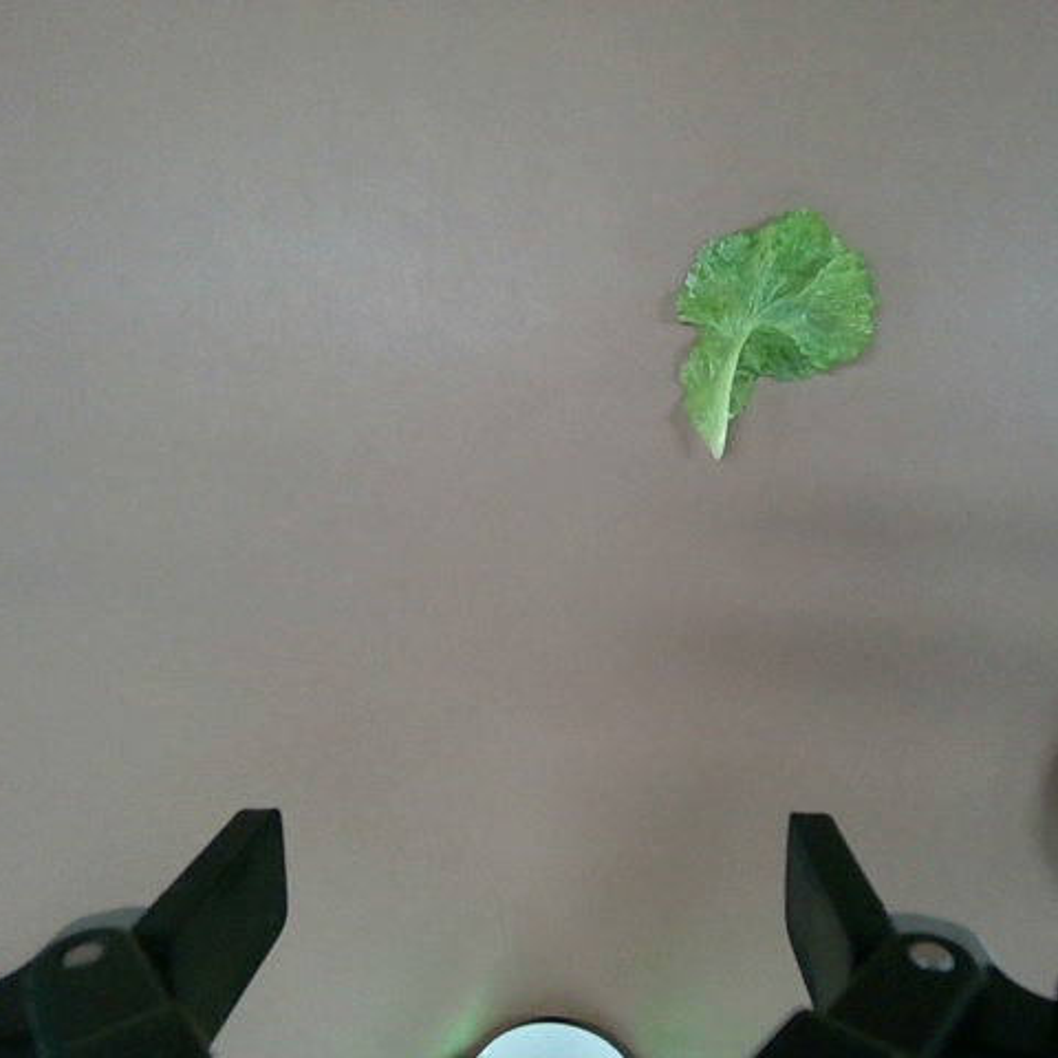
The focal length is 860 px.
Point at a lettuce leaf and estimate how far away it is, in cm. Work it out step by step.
Pixel: (781, 298)
Endpoints: (679, 375), (850, 250)
Apparent size = sqrt((850 - 679)^2 + (375 - 250)^2) = 212 px
True size ≈ 14.1 cm
Distance from the camera = focal length * true size / apparent size = 860 * 14.1 / 212 = 57.2 cm
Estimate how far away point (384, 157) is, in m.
0.589
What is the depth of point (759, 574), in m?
0.629
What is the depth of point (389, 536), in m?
0.639
